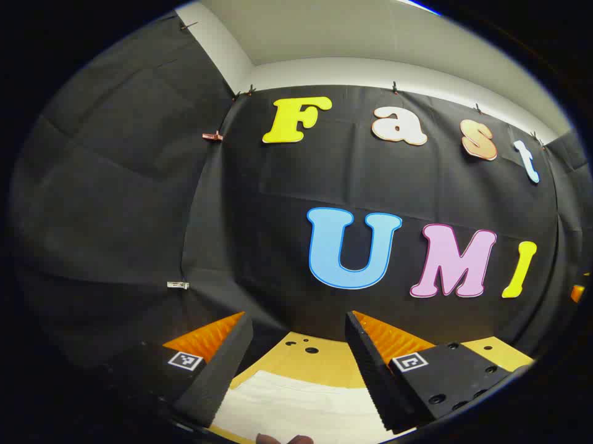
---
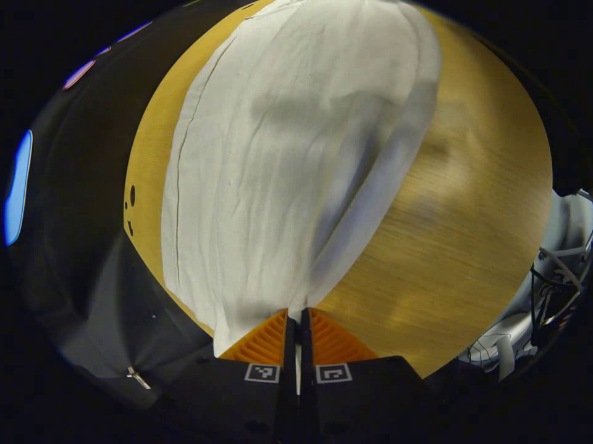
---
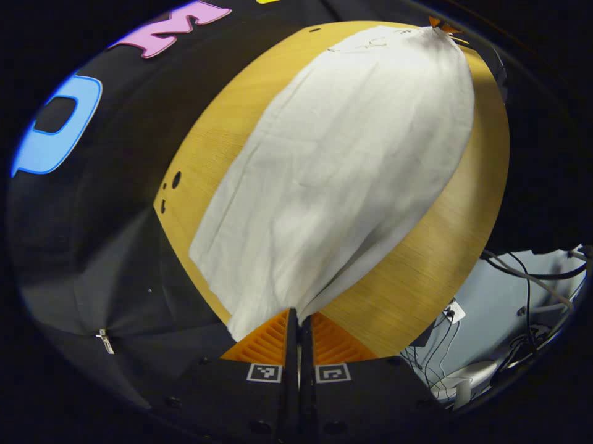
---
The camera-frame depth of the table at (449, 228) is 13.5 centimetres.
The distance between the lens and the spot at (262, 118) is 28.9 centimetres.
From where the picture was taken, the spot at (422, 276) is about 14.2 centimetres away.
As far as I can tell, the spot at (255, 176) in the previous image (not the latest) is 14.4 centimetres from the camera.
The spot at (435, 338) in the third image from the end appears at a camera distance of 57.1 centimetres.
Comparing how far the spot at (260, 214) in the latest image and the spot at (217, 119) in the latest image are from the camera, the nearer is the spot at (260, 214) in the latest image.
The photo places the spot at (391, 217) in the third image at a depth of 14.2 centimetres.
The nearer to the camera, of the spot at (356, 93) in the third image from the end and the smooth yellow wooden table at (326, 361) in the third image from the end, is the smooth yellow wooden table at (326, 361) in the third image from the end.
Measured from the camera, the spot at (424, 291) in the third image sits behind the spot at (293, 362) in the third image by 7.0 centimetres.
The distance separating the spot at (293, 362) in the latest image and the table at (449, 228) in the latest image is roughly 16.5 centimetres.
